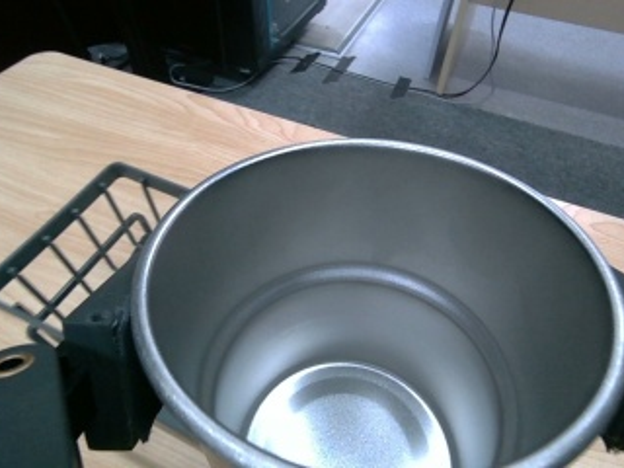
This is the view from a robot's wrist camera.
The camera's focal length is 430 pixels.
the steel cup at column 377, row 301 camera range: 11.3 centimeters
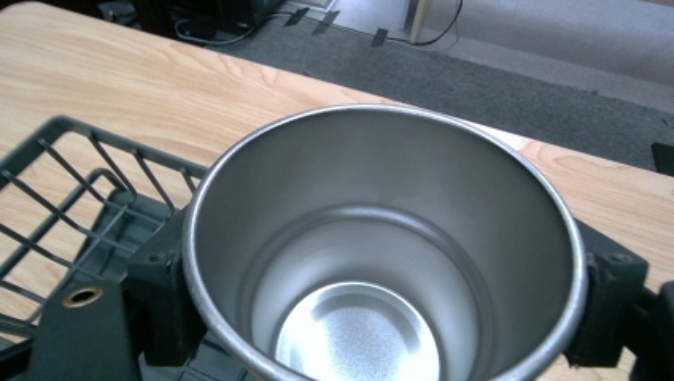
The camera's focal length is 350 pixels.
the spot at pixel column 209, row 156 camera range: 28.7 centimeters
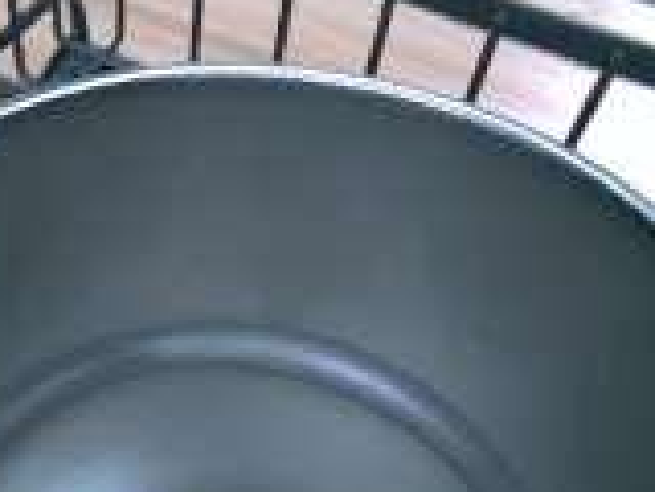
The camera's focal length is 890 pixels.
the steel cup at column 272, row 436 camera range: 11.4 centimeters
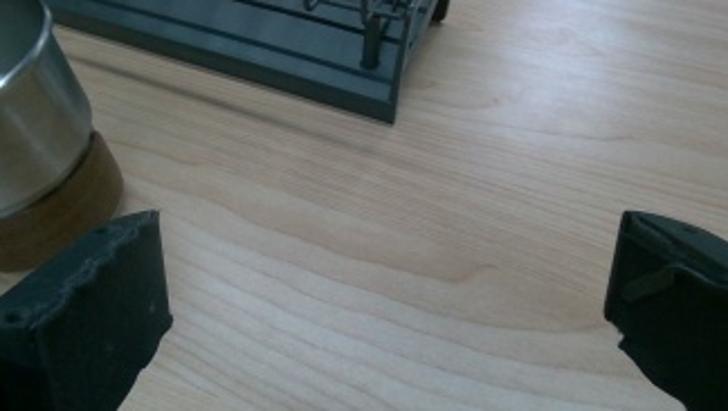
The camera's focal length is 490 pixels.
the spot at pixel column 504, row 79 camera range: 26.2 centimeters
